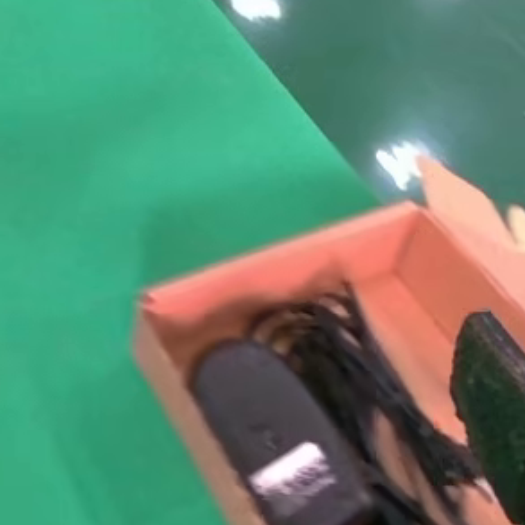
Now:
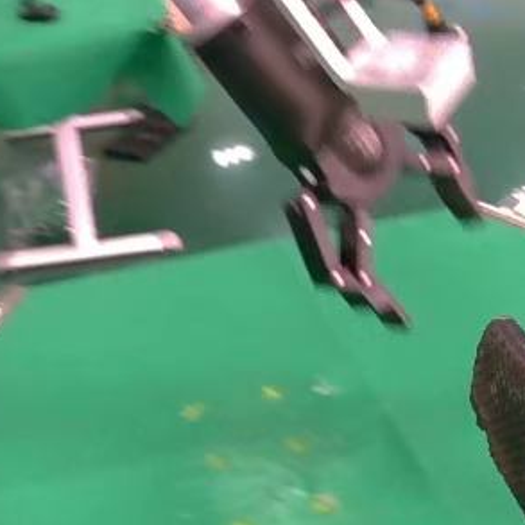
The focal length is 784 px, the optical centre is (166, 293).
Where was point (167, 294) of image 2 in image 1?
out of view
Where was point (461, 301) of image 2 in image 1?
[61, 35]
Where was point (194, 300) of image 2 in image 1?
out of view
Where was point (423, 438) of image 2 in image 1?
out of view
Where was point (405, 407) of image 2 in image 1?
out of view
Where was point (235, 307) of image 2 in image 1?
out of view
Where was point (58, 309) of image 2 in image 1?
out of view
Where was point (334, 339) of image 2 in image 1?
out of view
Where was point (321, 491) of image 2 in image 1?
out of view
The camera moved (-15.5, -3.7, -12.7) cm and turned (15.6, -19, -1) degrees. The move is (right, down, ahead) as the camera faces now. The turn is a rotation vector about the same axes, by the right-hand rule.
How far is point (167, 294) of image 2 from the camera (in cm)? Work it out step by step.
Match in image 1: out of view, so can't triangulate
Estimated depth ≈ 79.3 cm
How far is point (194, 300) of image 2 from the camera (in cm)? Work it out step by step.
Match in image 1: out of view, so can't triangulate
Estimated depth ≈ 78.2 cm
